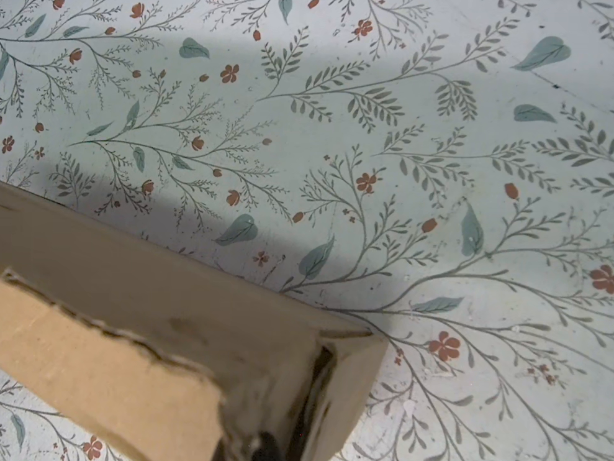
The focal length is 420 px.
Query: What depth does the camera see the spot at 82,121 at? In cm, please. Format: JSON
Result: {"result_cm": 35.7}
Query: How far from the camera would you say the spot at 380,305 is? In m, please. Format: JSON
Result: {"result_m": 0.273}
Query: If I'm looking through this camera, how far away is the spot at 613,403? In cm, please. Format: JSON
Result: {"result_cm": 24.1}
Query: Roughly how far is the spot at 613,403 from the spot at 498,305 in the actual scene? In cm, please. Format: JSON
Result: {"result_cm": 6.5}
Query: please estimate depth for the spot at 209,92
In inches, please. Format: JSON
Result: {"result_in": 13.2}
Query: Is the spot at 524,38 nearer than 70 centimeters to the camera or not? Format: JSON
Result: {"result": true}
